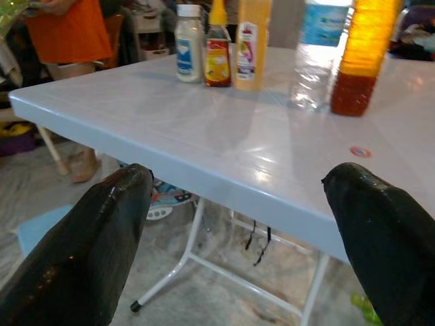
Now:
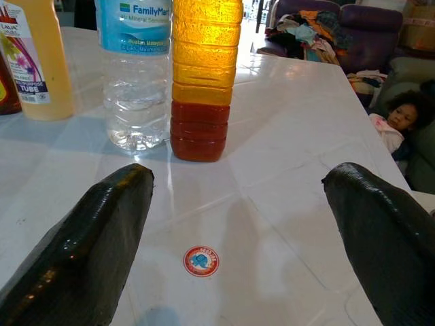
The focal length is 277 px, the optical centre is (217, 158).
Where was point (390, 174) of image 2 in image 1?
out of view
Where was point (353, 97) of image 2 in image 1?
out of view
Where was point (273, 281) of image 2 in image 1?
out of view
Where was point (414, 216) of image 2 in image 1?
on the gripper
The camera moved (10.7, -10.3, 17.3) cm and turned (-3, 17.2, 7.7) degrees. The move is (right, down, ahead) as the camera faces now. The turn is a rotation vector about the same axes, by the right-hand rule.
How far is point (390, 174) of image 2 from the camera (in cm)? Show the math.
Match in image 1: out of view, so can't triangulate
Estimated depth: about 30.2 cm
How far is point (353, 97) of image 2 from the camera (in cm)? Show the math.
Match in image 1: out of view, so can't triangulate
Estimated depth: about 51.4 cm
